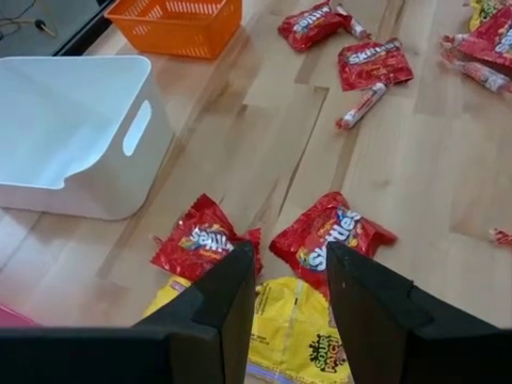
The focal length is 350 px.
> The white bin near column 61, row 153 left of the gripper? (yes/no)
yes
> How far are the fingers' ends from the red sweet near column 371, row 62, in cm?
33.2 cm
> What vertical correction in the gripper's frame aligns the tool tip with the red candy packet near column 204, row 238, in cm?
7.2 cm down
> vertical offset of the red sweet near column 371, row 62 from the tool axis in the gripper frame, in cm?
6.3 cm up
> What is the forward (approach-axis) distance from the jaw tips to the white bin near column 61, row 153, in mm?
268 mm
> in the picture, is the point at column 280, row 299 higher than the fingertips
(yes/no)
no
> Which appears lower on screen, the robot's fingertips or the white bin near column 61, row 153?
the robot's fingertips
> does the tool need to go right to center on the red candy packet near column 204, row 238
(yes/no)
no
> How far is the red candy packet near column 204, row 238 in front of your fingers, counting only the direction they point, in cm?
15.2 cm
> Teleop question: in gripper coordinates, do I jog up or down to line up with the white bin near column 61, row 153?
down
